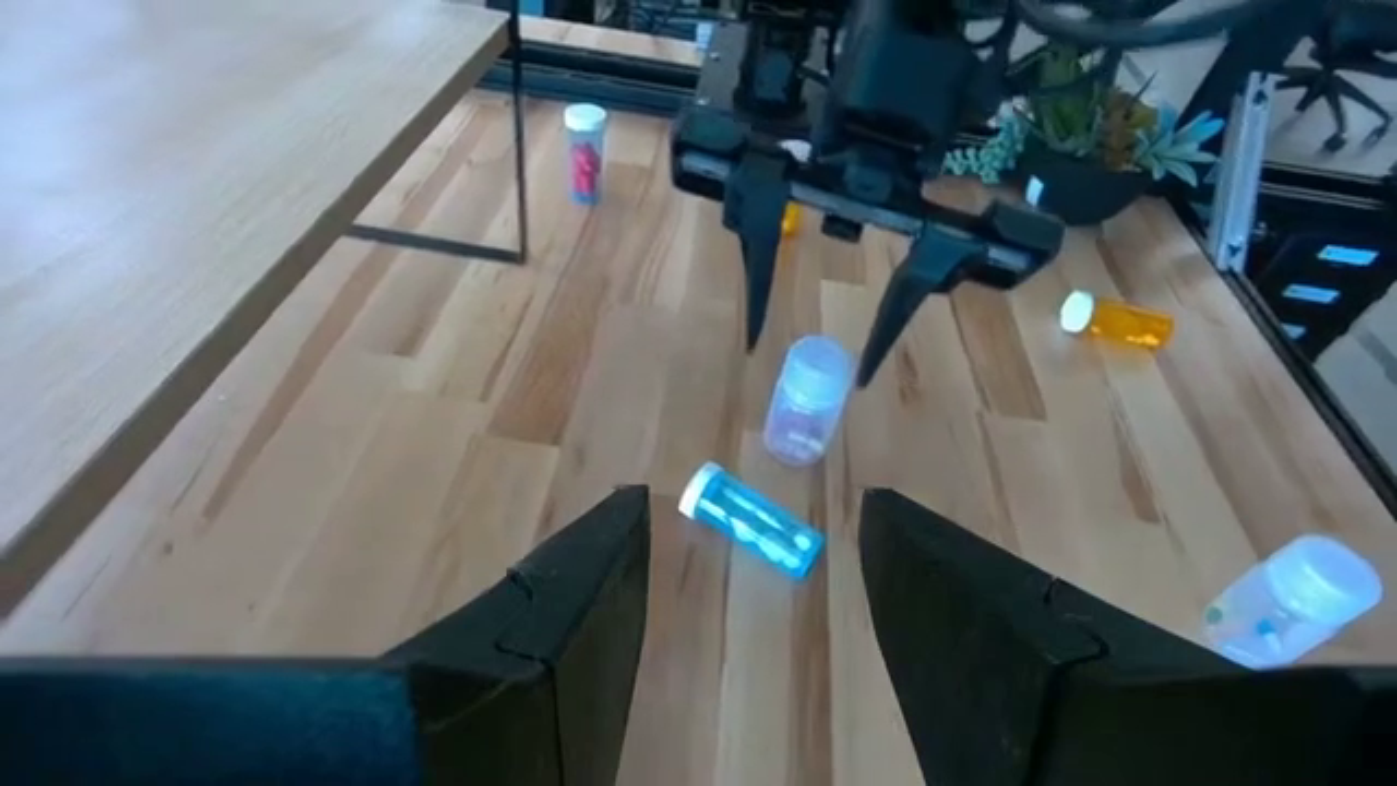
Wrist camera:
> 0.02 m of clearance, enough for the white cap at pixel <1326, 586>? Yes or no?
no
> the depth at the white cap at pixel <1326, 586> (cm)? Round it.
27 cm
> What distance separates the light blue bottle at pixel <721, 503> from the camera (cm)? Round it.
32 cm
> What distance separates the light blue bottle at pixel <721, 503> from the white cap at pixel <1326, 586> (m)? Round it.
0.24 m
